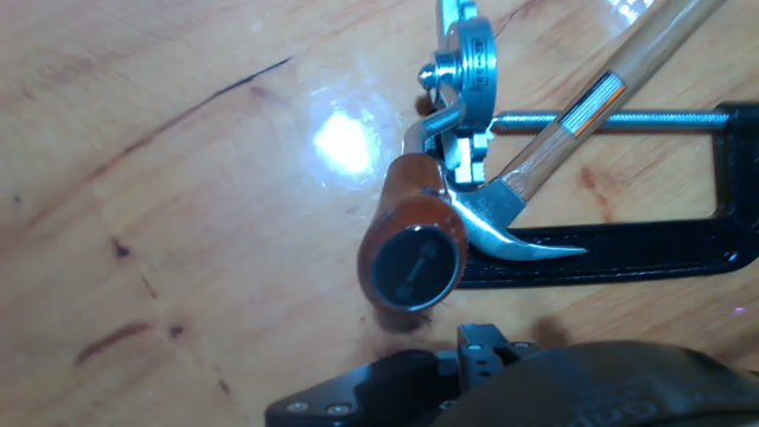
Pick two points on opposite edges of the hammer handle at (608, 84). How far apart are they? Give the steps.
Actual size: about 2.8 cm
Opposite edges: (597, 74), (625, 101)
Size in pixels = sqrt((625 - 597)^2 + (101 - 74)^2) = 39 px
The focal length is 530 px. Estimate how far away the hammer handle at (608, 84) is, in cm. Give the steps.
Depth = focal length * actual size / size in pixels = 530 * 2.8 / 39 = 38.1 cm
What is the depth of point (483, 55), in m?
0.333
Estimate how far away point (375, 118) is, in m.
0.433
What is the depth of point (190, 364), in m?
0.421
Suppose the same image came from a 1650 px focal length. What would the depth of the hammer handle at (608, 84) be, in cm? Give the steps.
Depth = focal length * actual size / size in pixels = 1650 * 2.8 / 39 = 118.5 cm
